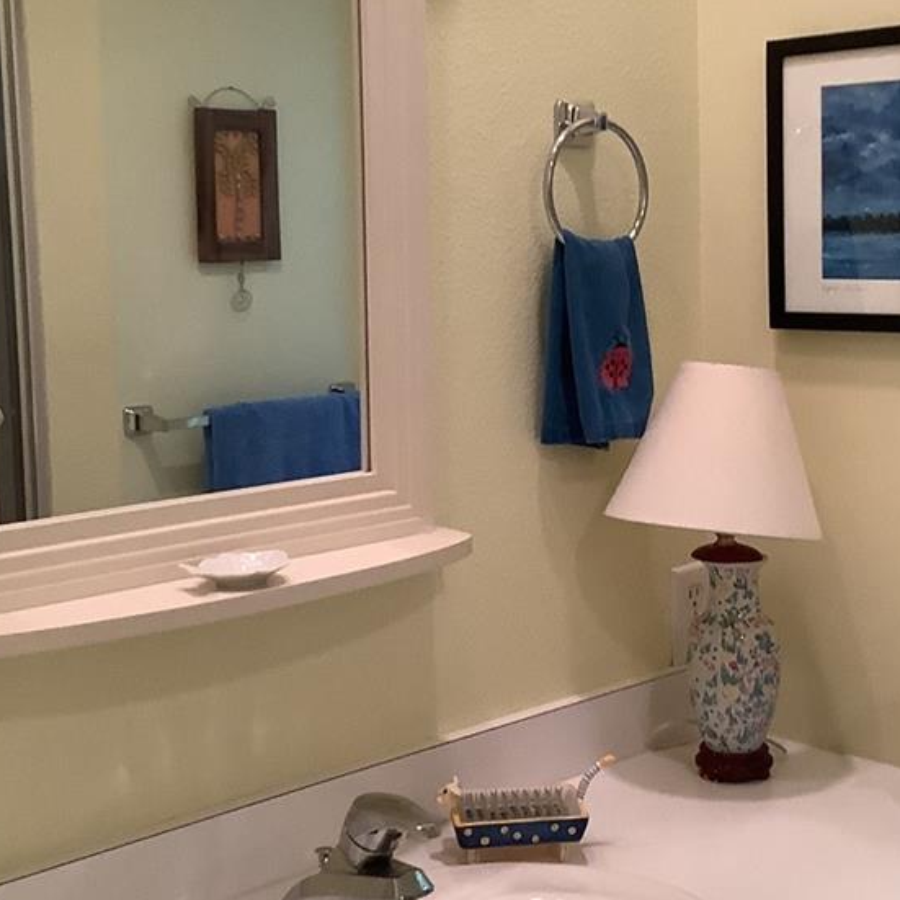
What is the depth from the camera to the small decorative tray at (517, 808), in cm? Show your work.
Opposite edges: (440, 795), (611, 766)
Real size parallel to the image plane ≈ 16.2 cm
Size in pixels = √((611 − 440)² + (795 − 766)²) = 173 px
Focal length ≈ 1750 px
Depth = focal length × real size ÷ size in pixels = 1750 × 16.2 ÷ 173 = 163.9 cm
